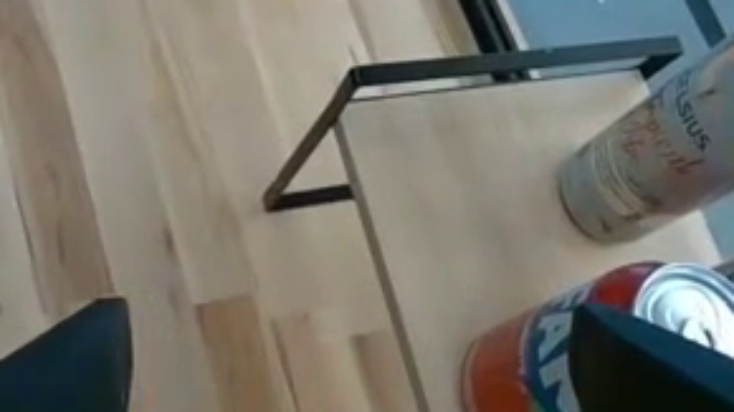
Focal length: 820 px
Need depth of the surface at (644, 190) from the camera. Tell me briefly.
The depth at the surface at (644, 190) is 0.397 m.
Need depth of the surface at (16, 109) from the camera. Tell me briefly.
The depth at the surface at (16, 109) is 0.506 m.
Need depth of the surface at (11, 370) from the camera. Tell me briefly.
The depth at the surface at (11, 370) is 0.080 m.
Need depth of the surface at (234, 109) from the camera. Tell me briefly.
The depth at the surface at (234, 109) is 0.562 m.
